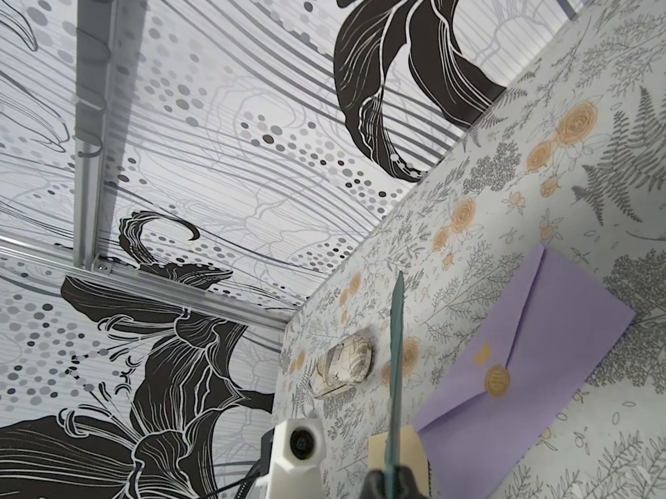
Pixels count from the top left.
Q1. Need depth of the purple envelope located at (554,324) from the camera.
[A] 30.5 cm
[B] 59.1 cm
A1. [A]

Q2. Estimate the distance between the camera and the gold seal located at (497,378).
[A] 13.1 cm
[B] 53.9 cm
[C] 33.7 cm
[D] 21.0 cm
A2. [C]

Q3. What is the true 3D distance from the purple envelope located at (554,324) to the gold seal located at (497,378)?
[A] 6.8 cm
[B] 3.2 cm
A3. [A]

